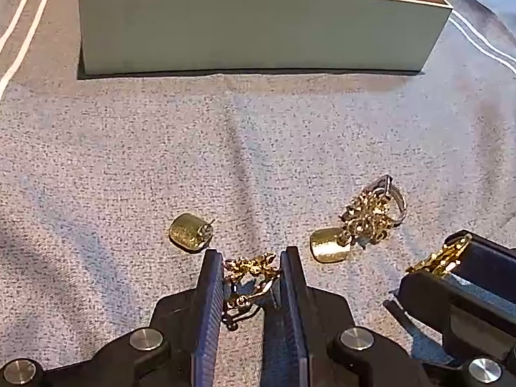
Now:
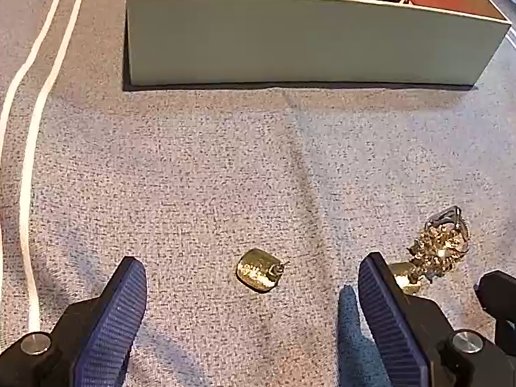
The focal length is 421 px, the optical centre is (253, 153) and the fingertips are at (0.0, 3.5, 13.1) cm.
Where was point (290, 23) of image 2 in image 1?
[232, 13]
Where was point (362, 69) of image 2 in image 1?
[304, 56]
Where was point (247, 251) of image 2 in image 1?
[180, 215]
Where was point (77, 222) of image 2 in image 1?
[26, 184]
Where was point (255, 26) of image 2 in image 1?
[199, 17]
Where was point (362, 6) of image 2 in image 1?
out of view
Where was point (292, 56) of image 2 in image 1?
[233, 44]
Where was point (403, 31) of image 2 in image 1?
[341, 17]
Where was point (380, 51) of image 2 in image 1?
[319, 37]
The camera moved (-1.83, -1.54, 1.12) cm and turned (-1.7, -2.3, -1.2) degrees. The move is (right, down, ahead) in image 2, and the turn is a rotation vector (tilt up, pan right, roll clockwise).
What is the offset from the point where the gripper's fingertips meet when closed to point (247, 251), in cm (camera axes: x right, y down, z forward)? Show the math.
In image 1: (180, 215)
Lens distortion: small
With the camera's turn undone = (180, 215) rotated by (1.7, 2.3, 1.2) degrees = (196, 201)
Disparity in x = 196 − 247 = -51 px
Pixels from centre = 196 − 253 = -57 px
Depth = (focal length × move right − pixels from centre × move ahead) ÷ disparity = (421 × (-1.83) − (-57) × 1.12) ÷ (-51) = (-770.43 − (-63.84)) ÷ (-51) = -706.59 ÷ (-51) = 13.9 cm
Right of the camera = (x − centre x) × depth ÷ focal length = (247 − 253) × 13.9 ÷ 421 = -0.2 cm
Down from the camera = (y − centre y) × depth ÷ focal length = (251 − 153) × 13.9 ÷ 421 = 3.2 cm
Offset = (right, down, depth) − fingertips = (-0.2, 3.2, 13.9) − (0.0, 3.5, 13.1) = (-0.2, -0.3, 0.8) cm
Would the fingertips close on that exact spot? maybe
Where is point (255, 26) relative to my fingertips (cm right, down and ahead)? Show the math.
In image 1: (199, 17)
Lens distortion: too large to triangulate
Depth ≈ 16.8 cm
Right of the camera = (x − centre x) × depth ÷ focal length = (255 − 253) × 16.8 ÷ 421 = 0.1 cm
Down from the camera = (y − centre y) × depth ÷ focal length = (26 − 153) × 16.8 ÷ 421 = -5.1 cm
Offset = (right, down, depth) − fingertips = (0.1, -5.1, 16.8) − (0.0, 3.5, 13.1) = (0.1, -8.6, 3.7) cm
Would the fingertips close on that exact spot? no
